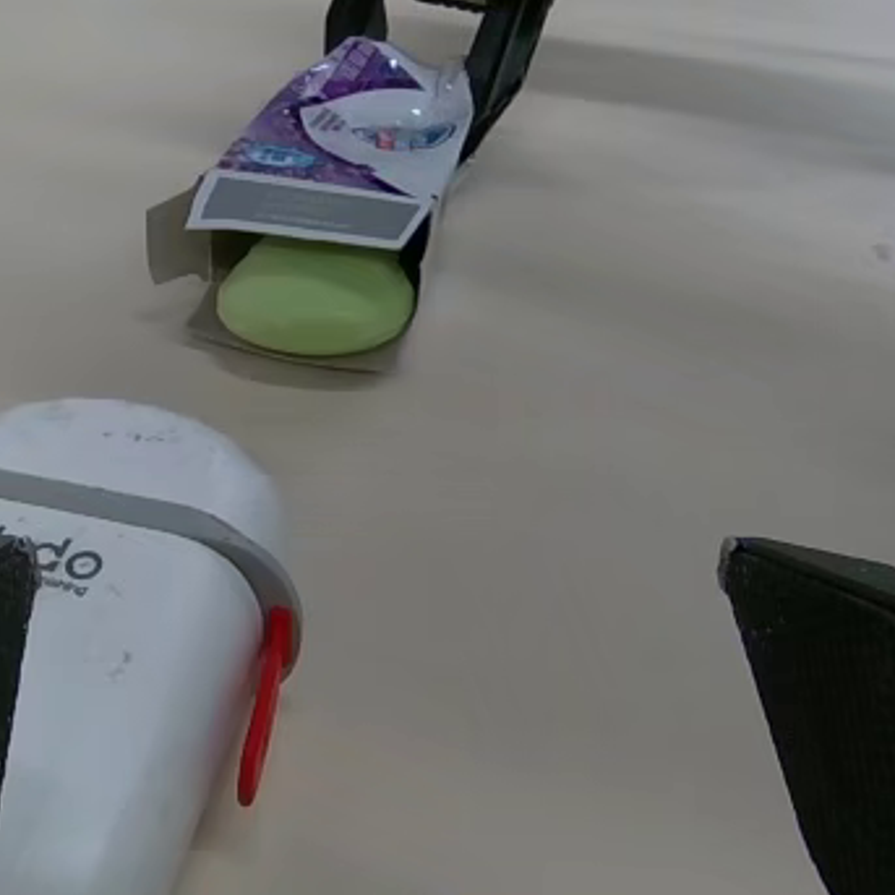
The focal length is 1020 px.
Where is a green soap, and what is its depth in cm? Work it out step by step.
Position in the image: (314, 303)
Endpoints: (218, 288), (412, 313)
Size in pixels = √((412 - 218)² + (313 - 288)²) = 196 px
True size ≈ 5.3 cm
Depth = focal length × true size / size in pixels = 1020 × 5.3 / 196 = 27.6 cm
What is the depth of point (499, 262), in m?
0.33
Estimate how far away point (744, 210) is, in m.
0.35
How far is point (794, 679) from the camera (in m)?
0.09
